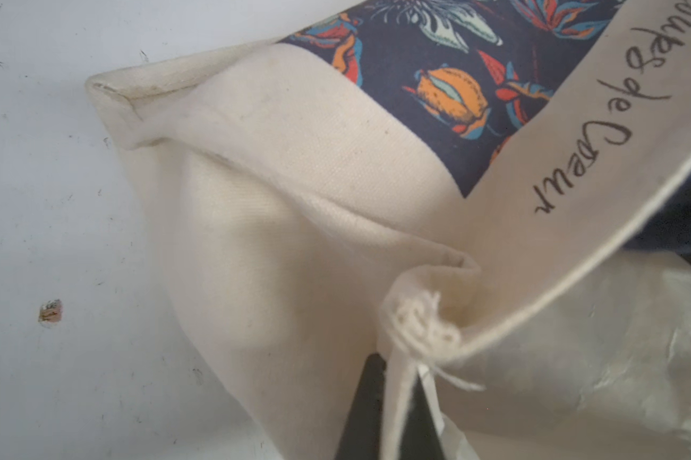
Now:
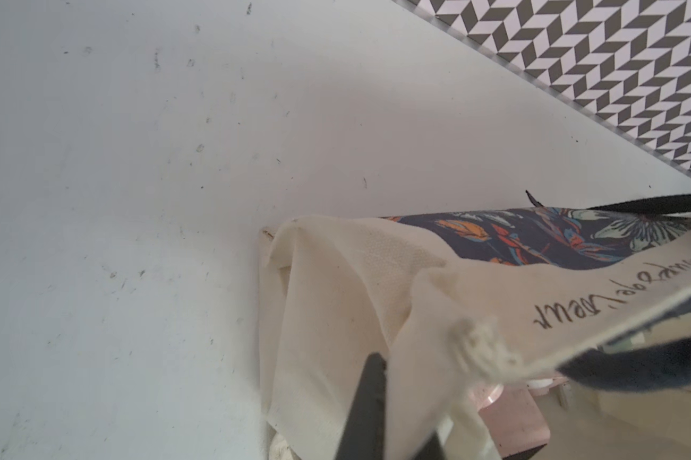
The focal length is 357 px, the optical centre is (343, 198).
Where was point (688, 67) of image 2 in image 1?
out of view
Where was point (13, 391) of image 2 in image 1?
out of view
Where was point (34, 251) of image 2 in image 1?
out of view
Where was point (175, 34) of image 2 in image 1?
out of view
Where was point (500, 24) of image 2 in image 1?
out of view
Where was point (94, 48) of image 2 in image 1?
out of view
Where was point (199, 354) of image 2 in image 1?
out of view
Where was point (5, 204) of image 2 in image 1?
out of view
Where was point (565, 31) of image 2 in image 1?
out of view
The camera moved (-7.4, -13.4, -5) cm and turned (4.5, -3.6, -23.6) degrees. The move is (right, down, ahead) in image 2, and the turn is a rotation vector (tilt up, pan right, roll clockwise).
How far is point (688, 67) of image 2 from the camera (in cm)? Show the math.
Same point in image 1: out of view, so can't triangulate
Estimated depth ≈ 43.4 cm
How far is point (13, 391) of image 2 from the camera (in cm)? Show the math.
Same point in image 1: out of view, so can't triangulate
Estimated depth ≈ 19.5 cm
